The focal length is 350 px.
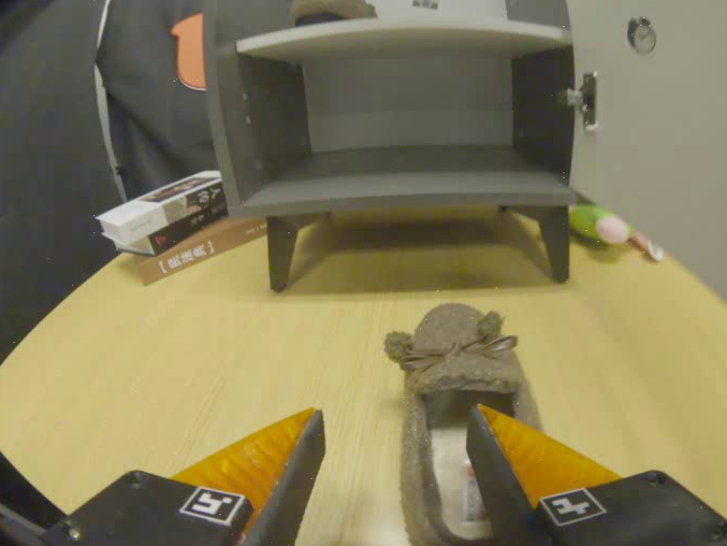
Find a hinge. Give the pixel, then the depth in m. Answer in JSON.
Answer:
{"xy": [585, 101], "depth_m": 0.241}

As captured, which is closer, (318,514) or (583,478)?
(583,478)

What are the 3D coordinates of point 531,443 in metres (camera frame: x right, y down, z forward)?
(0.060, 0.072, 0.101)

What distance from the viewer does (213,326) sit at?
0.37m

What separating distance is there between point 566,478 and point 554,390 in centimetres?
18.5

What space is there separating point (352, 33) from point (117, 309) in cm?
52.5

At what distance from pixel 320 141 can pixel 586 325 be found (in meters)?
0.52

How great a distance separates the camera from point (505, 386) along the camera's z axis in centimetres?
19.3

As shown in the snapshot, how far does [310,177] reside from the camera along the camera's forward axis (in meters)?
0.42

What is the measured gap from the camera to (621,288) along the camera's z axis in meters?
0.35

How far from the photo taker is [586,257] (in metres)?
0.43

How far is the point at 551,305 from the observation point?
34.0 centimetres

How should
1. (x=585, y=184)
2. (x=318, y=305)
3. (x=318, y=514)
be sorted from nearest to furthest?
(x=318, y=514), (x=585, y=184), (x=318, y=305)

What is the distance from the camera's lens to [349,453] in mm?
210

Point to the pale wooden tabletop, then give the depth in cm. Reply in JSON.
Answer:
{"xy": [146, 372], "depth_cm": 29.7}

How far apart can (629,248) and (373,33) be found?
51.7 cm

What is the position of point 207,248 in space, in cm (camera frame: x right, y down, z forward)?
(-26.8, -4.8, 55.0)

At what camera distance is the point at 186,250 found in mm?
524

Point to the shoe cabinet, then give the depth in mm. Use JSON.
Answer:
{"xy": [397, 70], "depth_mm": 462}
